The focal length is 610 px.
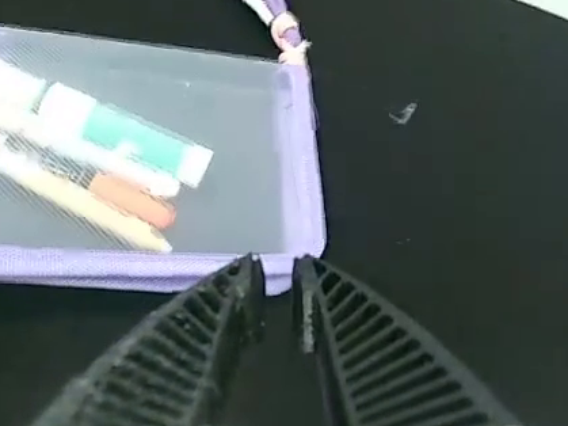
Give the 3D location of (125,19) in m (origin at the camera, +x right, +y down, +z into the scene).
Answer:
(-0.089, -0.108, 0.344)

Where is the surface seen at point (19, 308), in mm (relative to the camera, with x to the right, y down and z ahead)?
(-112, 40, 272)

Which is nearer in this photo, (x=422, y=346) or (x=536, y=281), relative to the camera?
(x=422, y=346)

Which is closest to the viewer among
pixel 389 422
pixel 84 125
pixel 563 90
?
pixel 389 422

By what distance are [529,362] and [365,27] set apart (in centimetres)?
23.4

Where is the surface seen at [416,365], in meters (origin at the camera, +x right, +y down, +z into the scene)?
(0.021, 0.024, 0.098)

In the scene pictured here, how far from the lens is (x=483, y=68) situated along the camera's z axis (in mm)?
436

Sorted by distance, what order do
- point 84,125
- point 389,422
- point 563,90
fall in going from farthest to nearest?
point 563,90
point 84,125
point 389,422

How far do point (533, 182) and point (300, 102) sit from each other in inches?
6.71

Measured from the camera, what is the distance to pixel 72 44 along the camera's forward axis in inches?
12.79

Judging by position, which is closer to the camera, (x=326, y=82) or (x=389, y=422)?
(x=389, y=422)

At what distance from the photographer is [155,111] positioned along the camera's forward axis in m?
0.325

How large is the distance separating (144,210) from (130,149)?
34mm

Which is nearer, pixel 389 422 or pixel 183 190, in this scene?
pixel 389 422

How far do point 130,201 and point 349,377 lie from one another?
8.76 inches

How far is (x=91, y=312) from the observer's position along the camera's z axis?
0.920 ft

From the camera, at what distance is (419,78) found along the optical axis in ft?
1.338

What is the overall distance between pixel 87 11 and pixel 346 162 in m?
0.166

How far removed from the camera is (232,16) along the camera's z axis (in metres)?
0.374

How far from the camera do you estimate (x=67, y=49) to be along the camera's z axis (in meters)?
0.323

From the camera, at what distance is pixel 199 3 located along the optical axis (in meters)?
0.369

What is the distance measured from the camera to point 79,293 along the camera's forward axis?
0.925 feet

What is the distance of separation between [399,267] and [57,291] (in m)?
0.172
